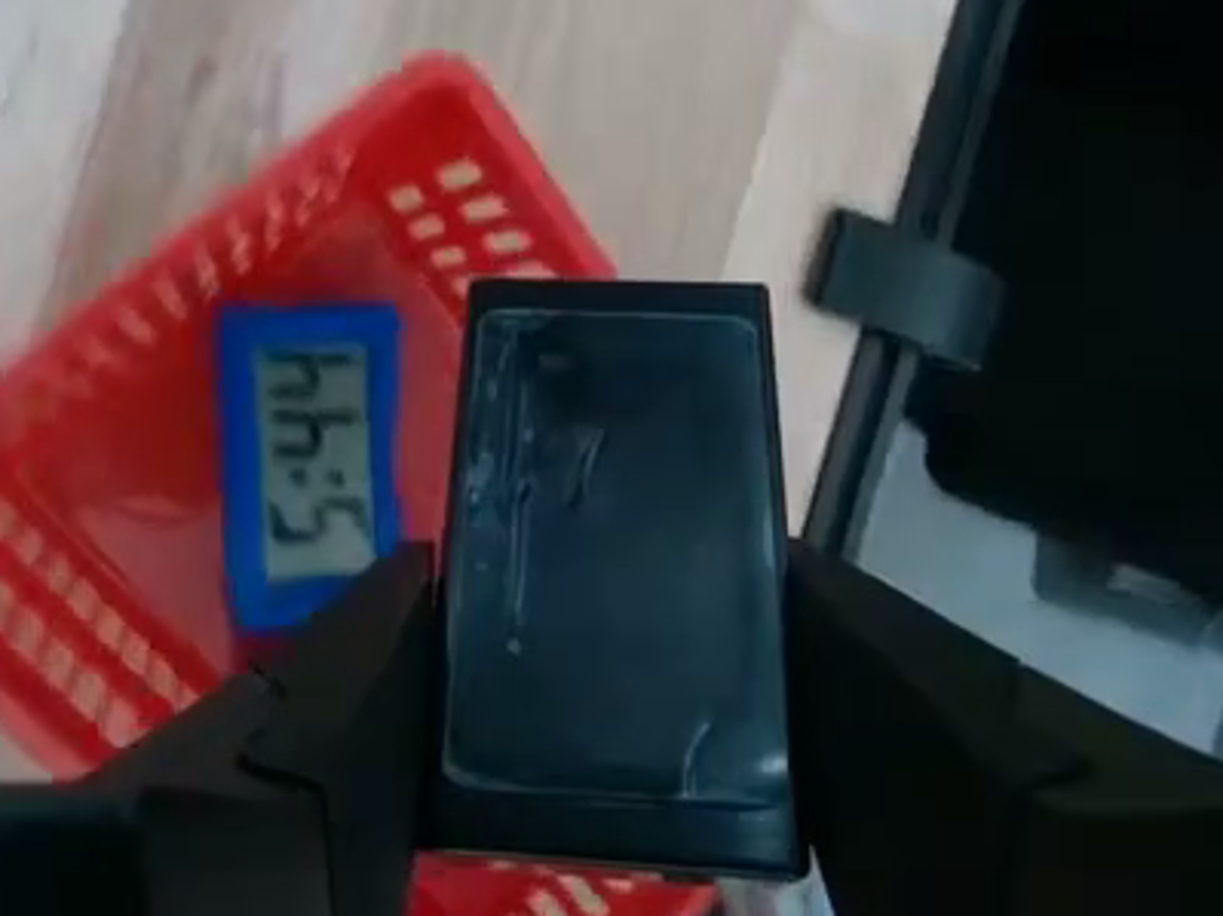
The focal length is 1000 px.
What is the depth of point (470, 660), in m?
0.089
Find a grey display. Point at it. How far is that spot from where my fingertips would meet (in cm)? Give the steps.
Where the fingertips would meet: pixel (593, 576), depth ≈ 11.0 cm
Grey display: pixel (298, 500), depth ≈ 17.9 cm
Forward = object depth − fingertip depth = 17.9 − 11.0 = 6.9 cm
Right of the fingertips ≈ -4.7 cm
Down from the fingertips ≈ -0.1 cm
Distance = √(forward² + right² + down²) = √(6.9² + (-4.7)² + (-0.1)²) = 8.3 cm
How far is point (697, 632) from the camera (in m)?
0.090
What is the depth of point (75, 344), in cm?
14.2
